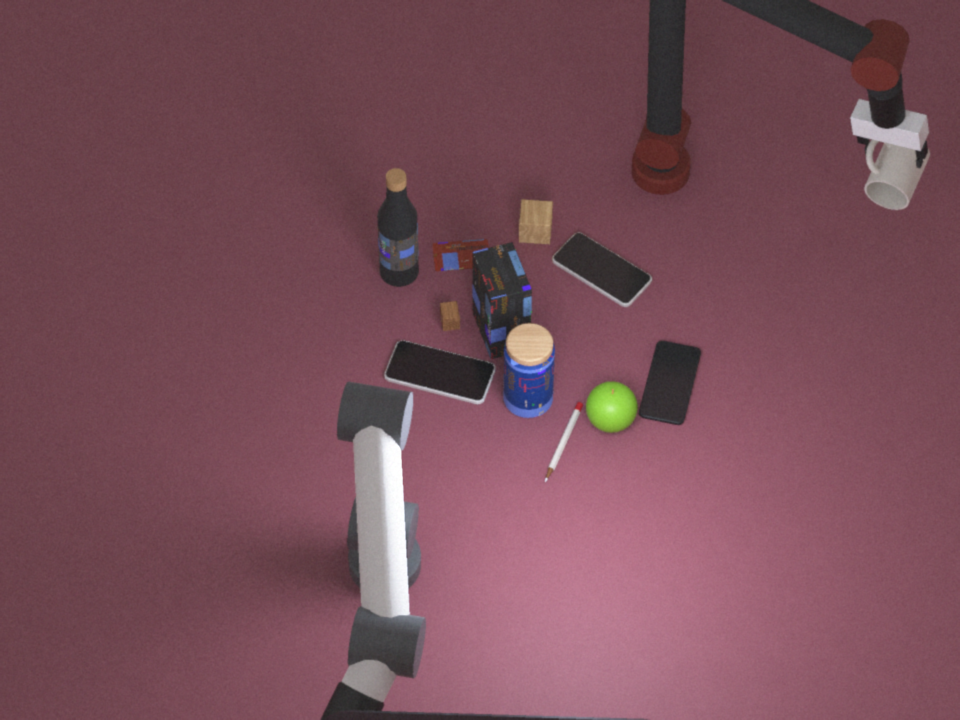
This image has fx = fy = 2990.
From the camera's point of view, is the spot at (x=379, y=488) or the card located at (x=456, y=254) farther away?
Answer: the card located at (x=456, y=254)
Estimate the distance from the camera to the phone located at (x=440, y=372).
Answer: 4.45 m
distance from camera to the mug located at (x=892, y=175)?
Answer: 4.47 m
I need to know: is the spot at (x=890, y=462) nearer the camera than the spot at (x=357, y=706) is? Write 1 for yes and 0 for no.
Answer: 0
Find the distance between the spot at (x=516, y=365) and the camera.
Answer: 4.31 m
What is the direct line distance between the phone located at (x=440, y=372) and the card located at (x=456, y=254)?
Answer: 0.23 m
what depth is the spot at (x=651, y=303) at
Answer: 4.54 m
